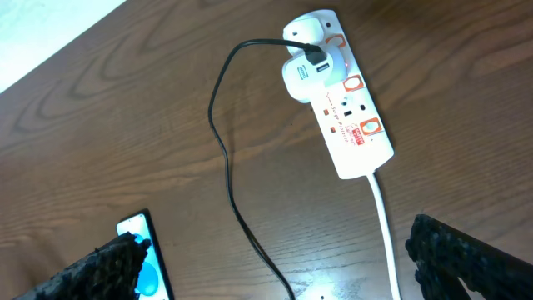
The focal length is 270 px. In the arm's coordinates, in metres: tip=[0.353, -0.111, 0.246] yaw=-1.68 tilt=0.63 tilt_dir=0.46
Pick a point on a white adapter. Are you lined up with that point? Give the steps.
White adapter: at (326, 84)
Where the gripper would land if lowered straight down: (340, 194)
Offset right in the picture ≈ -0.005 m
Offset up in the picture ≈ 0.121 m
Picture right, in the arm's axes = (cos(yaw), sin(yaw)) = (cos(-1.68), sin(-1.68)) = (-0.109, -0.994)
Picture up, in the arm's axes = (-sin(yaw), cos(yaw)) = (0.994, -0.109)
Move = offset right * picture right + offset up * picture up = -0.005 * (-0.109, -0.994) + 0.121 * (0.994, -0.109) = (0.121, -0.008) m
New position = tip + move = (0.353, -0.111) + (0.121, -0.008) = (0.474, -0.119) m
Distance to move = sqrt(0.121^2 + (-0.008)^2) = 0.121 m
Lined up (within 0.02 m)? 0.121 >= 0.02, so no
